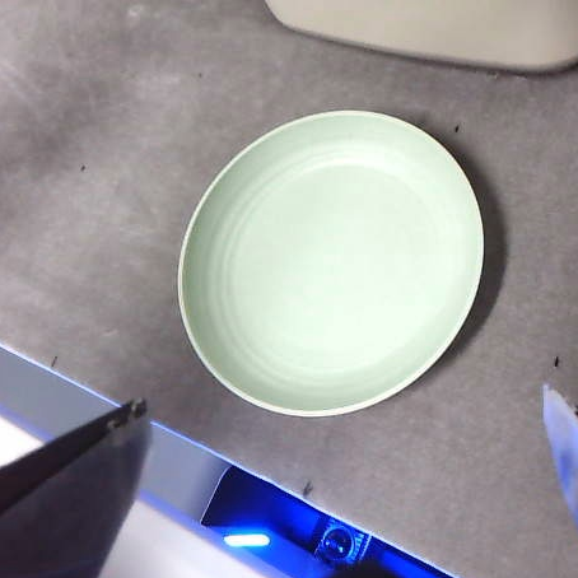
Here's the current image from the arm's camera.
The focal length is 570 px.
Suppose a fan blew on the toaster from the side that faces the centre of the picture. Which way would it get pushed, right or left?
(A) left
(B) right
B

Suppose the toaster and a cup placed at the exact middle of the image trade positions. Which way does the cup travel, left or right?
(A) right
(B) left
A

